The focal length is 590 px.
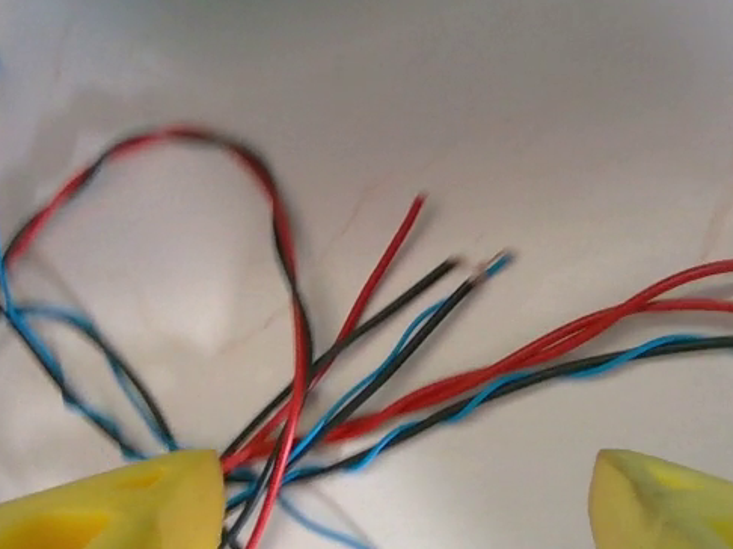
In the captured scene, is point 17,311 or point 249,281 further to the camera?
point 17,311

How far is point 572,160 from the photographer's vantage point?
0.562 feet

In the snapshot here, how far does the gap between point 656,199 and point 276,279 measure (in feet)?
0.416

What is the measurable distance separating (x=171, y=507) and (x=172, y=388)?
0.165 metres

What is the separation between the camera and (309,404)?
0.207 metres

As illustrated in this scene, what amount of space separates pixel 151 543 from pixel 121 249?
19.4 cm

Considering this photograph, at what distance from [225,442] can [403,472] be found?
0.231 feet

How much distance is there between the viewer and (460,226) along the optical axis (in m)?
0.185

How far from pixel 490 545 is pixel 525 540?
11 mm

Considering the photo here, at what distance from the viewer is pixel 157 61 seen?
0.241 meters

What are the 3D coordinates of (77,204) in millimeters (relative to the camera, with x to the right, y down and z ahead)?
(-122, -30, 257)

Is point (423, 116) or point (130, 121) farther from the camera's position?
point (130, 121)

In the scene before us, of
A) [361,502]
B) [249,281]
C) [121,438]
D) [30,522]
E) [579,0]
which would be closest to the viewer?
[30,522]

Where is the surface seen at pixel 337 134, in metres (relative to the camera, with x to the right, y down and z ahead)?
(-0.010, -0.048, 0.205)

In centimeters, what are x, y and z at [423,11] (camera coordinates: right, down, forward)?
(1.9, -8.7, 19.3)

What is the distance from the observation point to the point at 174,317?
23.3cm

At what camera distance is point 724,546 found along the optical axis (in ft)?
0.205

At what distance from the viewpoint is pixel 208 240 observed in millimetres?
227

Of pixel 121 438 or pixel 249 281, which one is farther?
pixel 121 438

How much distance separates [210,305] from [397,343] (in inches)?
3.01

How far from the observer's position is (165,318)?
235 mm

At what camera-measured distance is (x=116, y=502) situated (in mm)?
75

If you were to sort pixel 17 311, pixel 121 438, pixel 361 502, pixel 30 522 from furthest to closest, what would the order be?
pixel 17 311
pixel 121 438
pixel 361 502
pixel 30 522
